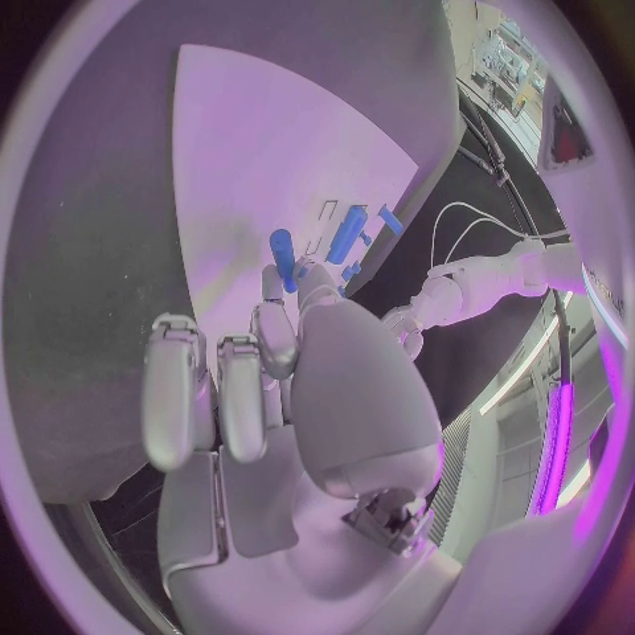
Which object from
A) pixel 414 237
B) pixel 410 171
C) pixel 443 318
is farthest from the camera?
pixel 414 237

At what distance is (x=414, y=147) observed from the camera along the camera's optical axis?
8.01 inches

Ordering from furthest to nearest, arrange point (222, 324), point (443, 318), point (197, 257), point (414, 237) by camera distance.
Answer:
1. point (414, 237)
2. point (443, 318)
3. point (222, 324)
4. point (197, 257)

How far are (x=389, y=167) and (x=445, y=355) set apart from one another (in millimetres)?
1015

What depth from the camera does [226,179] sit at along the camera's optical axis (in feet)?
0.267

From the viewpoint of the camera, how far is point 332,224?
0.174 meters

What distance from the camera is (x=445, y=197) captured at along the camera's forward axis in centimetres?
54.1

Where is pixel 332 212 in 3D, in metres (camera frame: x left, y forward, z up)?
(-0.020, 0.160, 0.080)

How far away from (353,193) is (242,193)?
0.457 ft

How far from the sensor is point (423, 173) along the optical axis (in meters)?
0.321

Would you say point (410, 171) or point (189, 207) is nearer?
point (189, 207)

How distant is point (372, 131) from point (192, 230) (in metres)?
0.167

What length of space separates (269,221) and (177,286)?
3.10 inches

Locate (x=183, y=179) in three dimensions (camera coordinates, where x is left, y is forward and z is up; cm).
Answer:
(6.2, 6.4, 5.3)

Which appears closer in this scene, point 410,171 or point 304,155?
point 304,155

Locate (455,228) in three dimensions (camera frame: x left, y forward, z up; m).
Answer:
(-0.586, 0.554, 0.287)

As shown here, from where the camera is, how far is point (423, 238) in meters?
0.646

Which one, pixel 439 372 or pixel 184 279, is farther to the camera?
pixel 439 372

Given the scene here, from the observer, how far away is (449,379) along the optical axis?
879 mm

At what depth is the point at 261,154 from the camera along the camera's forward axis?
85 mm

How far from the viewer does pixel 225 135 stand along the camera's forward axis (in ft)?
0.210

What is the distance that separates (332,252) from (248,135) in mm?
143

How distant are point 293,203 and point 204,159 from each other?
7.9 cm
